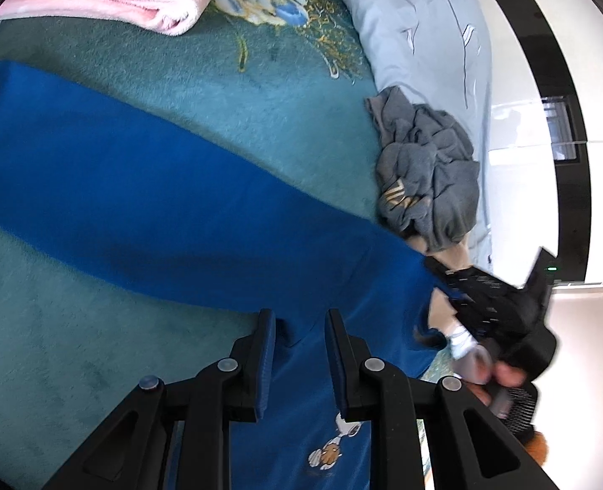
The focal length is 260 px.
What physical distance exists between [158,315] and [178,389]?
99 mm

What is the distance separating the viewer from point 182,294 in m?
0.158

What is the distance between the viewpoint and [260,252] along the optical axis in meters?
0.204

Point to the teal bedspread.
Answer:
(67, 340)

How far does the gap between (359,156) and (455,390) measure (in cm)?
31.3

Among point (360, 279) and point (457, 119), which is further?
point (457, 119)

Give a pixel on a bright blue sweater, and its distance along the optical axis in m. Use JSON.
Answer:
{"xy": [172, 196], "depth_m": 0.156}

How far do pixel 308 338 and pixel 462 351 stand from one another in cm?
63.1

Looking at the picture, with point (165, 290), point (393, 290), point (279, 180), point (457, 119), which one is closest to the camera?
point (165, 290)

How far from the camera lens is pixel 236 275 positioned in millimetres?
187

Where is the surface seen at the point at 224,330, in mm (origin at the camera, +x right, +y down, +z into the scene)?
(-59, 66, 184)

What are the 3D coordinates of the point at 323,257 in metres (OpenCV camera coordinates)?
(0.020, 0.012, 0.238)

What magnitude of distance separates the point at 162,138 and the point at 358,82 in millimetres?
329

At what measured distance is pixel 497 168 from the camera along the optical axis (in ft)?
3.702

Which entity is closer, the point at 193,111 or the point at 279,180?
the point at 193,111

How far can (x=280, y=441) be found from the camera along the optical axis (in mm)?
195

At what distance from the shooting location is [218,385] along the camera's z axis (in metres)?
0.065

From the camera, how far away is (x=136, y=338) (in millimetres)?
136

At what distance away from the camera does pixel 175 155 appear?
0.507 ft
